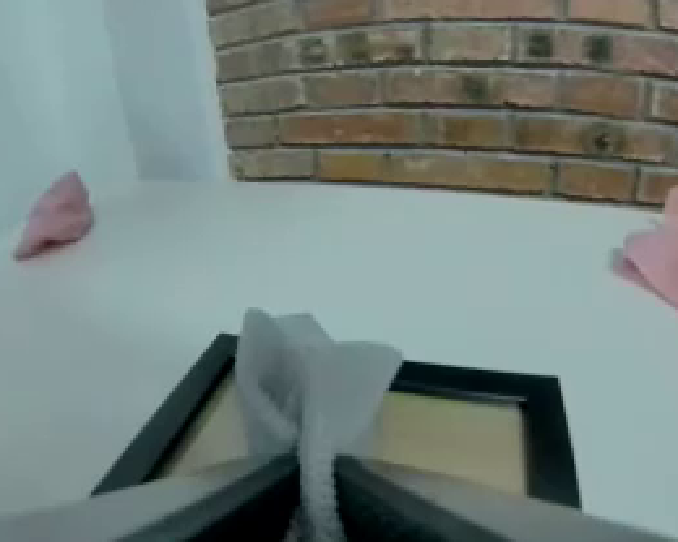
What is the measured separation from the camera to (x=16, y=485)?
0.12 m

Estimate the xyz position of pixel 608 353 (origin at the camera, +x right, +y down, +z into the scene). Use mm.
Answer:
(132, 41, 172)

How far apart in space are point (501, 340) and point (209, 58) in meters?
0.64

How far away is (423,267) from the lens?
25.3 centimetres

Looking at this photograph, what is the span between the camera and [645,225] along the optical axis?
0.28 metres

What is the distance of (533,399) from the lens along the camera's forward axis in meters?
0.14

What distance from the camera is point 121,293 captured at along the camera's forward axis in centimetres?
24.8

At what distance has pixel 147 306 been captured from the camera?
232mm

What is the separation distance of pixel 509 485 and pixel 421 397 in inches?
1.86

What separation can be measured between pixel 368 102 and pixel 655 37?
404 millimetres

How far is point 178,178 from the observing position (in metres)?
0.59

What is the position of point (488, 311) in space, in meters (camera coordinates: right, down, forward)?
(0.082, 0.022, 0.208)

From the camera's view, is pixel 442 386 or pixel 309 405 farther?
pixel 442 386

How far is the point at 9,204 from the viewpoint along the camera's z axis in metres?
0.46

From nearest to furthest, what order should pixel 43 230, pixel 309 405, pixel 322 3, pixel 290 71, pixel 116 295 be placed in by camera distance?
pixel 309 405, pixel 116 295, pixel 43 230, pixel 322 3, pixel 290 71

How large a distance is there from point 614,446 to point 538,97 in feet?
1.59

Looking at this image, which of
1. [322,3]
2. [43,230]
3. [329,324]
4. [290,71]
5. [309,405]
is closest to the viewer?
[309,405]

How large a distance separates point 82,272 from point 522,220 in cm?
35.9

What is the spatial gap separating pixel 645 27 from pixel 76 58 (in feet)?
2.51

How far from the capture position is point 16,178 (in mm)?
461

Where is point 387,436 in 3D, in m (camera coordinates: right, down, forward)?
(0.018, 0.060, 0.136)

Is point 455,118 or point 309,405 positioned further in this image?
point 455,118

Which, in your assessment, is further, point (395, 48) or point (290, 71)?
point (290, 71)
